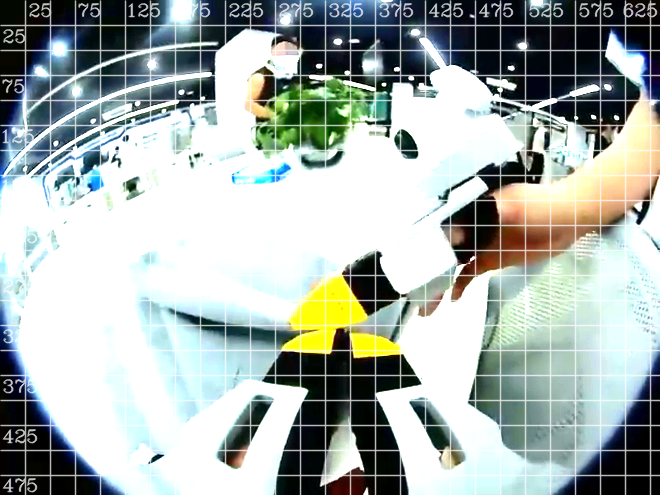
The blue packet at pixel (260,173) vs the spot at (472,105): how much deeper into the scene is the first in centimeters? About 47.8 centimetres.
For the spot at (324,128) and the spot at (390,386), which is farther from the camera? The spot at (324,128).
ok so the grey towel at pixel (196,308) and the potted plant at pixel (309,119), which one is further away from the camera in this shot The potted plant.
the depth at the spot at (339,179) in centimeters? About 57.4 centimetres.
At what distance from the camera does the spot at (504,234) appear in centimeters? About 11.1 centimetres.
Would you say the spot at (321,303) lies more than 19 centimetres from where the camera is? No.
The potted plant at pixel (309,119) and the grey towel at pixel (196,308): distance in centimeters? About 60.0 centimetres.
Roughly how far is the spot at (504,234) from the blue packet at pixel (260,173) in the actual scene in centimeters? About 59.5 centimetres.
